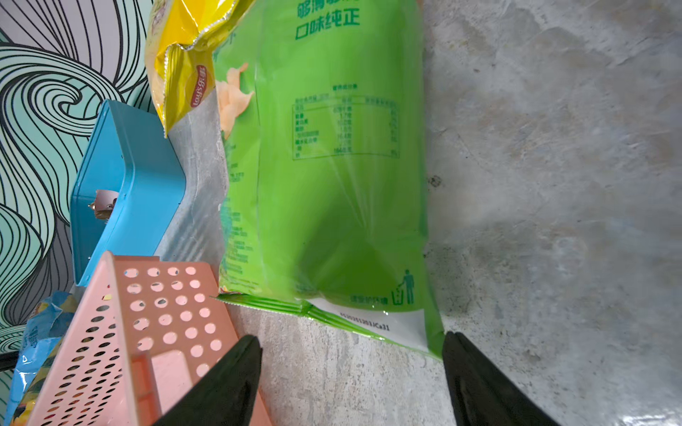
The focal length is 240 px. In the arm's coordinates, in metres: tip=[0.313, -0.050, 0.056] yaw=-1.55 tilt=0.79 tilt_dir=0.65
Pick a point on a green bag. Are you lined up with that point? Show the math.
Green bag: pixel (323, 213)
Spot straight below the gripper: (364, 336)
Error right in the picture: about -0.010 m
Error up in the picture: about 0.050 m
Picture right, in the arm's axes = (cos(yaw), sin(yaw)) = (cos(-1.55), sin(-1.55)) = (0.021, -1.000)
Picture up, in the arm's axes = (-sin(yaw), cos(yaw)) = (1.000, 0.021)
Move = error right * picture right + error up * picture up = -0.010 * (0.021, -1.000) + 0.050 * (1.000, 0.021) = (0.050, 0.011) m
New position = tip + move = (0.313, -0.050) + (0.050, 0.011) = (0.363, -0.039) m
Distance to move = sqrt(0.050^2 + 0.011^2) = 0.051 m
Lined up (within 0.02 m)? 0.051 >= 0.02, so no
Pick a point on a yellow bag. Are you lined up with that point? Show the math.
Yellow bag: pixel (190, 27)
Spot straight below the gripper: (364, 336)
Error right in the picture: about -0.148 m
Error up in the picture: about 0.202 m
Picture right, in the arm's axes = (cos(yaw), sin(yaw)) = (cos(-1.55), sin(-1.55)) = (0.021, -1.000)
Picture up, in the arm's axes = (-sin(yaw), cos(yaw)) = (1.000, 0.021)
Move = error right * picture right + error up * picture up = -0.148 * (0.021, -1.000) + 0.202 * (1.000, 0.021) = (0.199, 0.152) m
New position = tip + move = (0.313, -0.050) + (0.199, 0.152) = (0.512, 0.102) m
Distance to move = sqrt(0.199^2 + 0.152^2) = 0.250 m
Lined up (within 0.02 m)? 0.250 >= 0.02, so no
